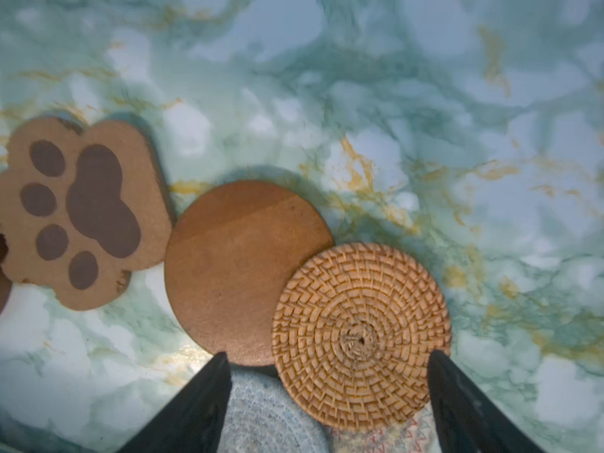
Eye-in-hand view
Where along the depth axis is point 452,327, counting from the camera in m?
Roughly 0.158 m

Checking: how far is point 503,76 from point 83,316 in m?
Roughly 0.316 m

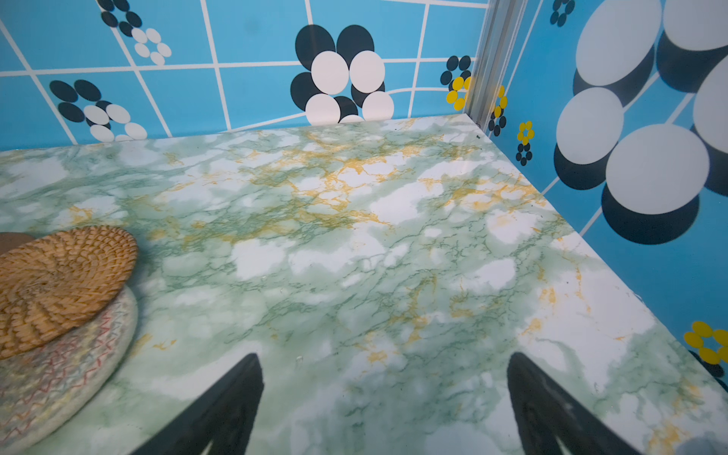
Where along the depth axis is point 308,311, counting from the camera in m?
Roughly 0.192 m

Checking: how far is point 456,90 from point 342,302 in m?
Roughly 0.414 m

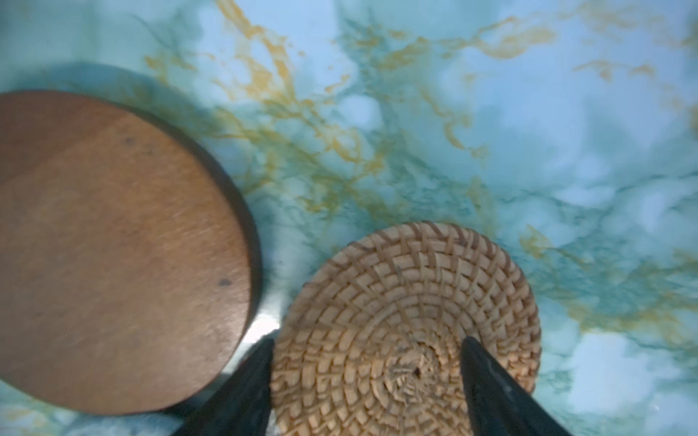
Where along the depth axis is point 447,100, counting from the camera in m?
Roughly 0.086 m

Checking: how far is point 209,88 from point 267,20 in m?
Roughly 0.028 m

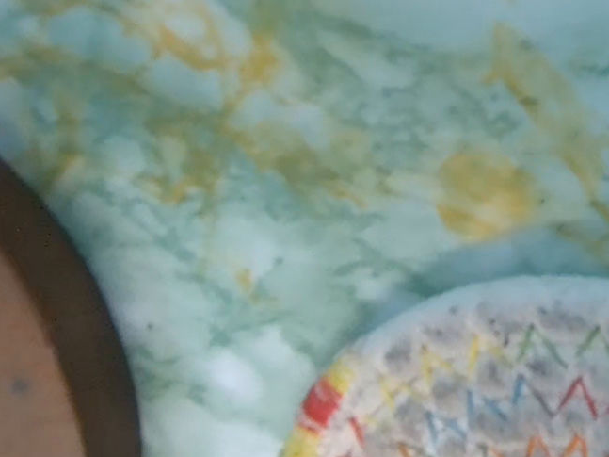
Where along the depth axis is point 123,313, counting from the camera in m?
Roughly 0.132 m

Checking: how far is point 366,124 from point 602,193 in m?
Roughly 0.036 m

